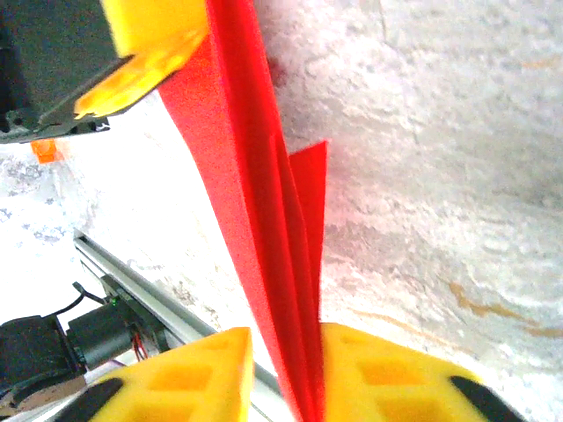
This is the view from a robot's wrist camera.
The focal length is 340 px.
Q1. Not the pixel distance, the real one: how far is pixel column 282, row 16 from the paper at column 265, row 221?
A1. About 6.2 centimeters

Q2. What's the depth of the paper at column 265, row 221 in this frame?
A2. About 9.6 centimeters

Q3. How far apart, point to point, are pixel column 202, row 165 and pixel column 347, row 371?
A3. About 12.0 centimeters

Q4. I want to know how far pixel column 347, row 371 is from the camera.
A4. About 6.6 centimeters

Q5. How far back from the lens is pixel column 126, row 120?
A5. About 22.8 centimeters

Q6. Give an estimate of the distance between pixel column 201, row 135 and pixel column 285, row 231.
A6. About 7.8 centimeters

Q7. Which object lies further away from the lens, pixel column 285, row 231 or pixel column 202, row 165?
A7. Pixel column 202, row 165

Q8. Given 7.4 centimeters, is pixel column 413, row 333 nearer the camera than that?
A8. No

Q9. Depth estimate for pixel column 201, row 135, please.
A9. About 15.3 centimeters

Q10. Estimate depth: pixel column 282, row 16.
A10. About 10.2 centimeters

